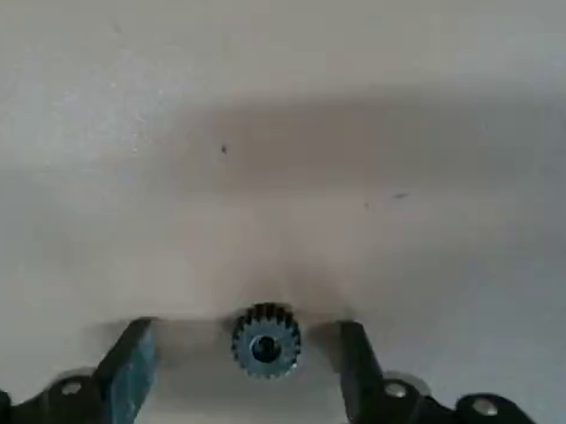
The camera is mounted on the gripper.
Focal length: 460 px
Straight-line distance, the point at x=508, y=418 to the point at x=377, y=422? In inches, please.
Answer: about 1.1 inches
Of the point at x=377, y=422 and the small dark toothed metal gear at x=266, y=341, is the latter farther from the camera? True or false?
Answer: true
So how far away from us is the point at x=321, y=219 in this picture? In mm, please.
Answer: about 149 millimetres
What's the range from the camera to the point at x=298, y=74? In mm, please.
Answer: about 141 millimetres
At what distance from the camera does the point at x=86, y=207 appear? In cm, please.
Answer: about 14.9 centimetres
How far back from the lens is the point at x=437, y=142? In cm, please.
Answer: about 14.4 centimetres
